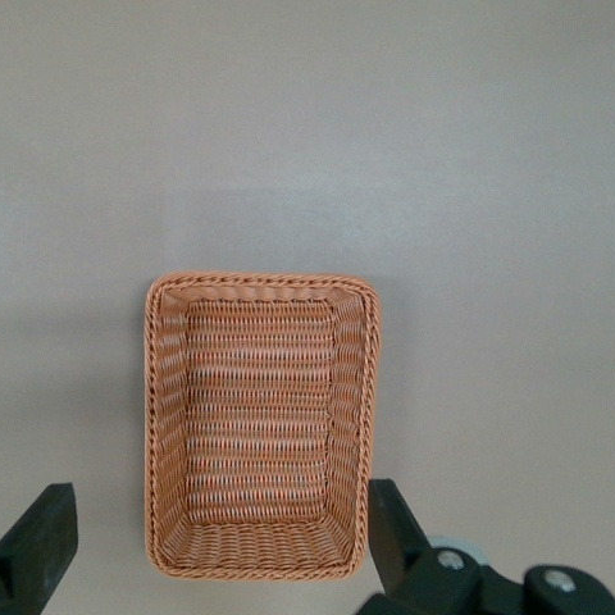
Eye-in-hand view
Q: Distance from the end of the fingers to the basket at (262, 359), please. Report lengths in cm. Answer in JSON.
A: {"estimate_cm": 41.8}
